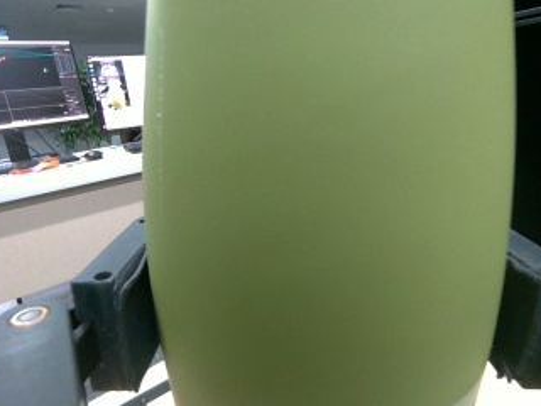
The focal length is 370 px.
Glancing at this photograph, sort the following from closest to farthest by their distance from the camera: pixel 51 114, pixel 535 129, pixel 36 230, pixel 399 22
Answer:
pixel 399 22
pixel 535 129
pixel 36 230
pixel 51 114

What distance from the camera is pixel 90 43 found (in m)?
4.59

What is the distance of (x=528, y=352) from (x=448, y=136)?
50mm

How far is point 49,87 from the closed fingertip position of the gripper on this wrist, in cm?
183.5

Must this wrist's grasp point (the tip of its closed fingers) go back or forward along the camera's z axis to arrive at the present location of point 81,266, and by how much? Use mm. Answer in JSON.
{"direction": "forward", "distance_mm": 1341}

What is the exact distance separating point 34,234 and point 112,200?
28.5 centimetres

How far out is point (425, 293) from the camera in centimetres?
5.6

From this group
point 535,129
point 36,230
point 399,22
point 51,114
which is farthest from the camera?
point 51,114

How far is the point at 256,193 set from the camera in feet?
0.17

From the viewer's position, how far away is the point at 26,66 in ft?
5.03

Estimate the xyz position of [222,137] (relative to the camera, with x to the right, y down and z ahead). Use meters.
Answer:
(-0.007, -0.009, 0.053)

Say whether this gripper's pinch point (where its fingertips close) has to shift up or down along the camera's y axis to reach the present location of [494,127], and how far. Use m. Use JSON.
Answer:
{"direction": "up", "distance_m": 0.019}

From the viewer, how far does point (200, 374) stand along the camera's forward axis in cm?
6.7

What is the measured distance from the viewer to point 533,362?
0.230 ft

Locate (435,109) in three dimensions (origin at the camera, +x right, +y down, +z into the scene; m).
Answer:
(0.023, -0.013, 0.050)

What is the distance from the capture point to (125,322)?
0.07 metres

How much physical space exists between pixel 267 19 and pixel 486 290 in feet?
0.18

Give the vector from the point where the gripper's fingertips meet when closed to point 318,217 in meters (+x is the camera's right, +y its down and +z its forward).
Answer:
(-0.006, -0.005, -0.061)

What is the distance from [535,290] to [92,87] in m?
1.89

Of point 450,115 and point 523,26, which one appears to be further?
point 523,26

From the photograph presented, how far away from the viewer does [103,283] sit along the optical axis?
6.8 centimetres

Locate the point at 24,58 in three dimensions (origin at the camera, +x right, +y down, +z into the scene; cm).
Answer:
(-100.5, -59.2, 152.3)

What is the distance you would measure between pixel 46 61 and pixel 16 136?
1.143ft

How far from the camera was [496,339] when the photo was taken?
78 mm

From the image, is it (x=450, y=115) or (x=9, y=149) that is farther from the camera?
(x=9, y=149)

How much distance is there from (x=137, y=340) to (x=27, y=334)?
2.0 centimetres

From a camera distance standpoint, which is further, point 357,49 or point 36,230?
point 36,230
